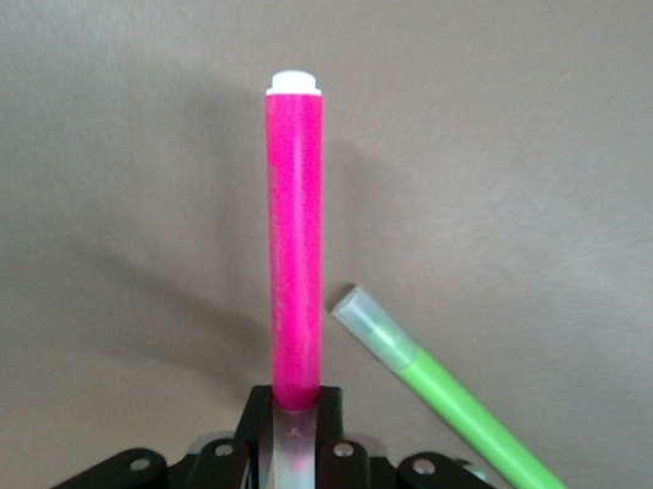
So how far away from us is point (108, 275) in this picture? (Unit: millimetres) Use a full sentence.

From where the picture was taken, point (108, 275) is about 188mm away.

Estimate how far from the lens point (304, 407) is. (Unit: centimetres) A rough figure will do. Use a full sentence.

The distance between the lens and point (304, 407) is 15cm.

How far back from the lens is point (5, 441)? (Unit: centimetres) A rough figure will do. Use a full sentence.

The distance between the lens and point (5, 441) is 20cm.

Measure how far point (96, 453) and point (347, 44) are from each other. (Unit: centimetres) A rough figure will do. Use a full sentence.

Measured in 3D, the distance from point (96, 453) to point (347, 44) is 19cm.

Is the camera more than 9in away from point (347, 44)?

no

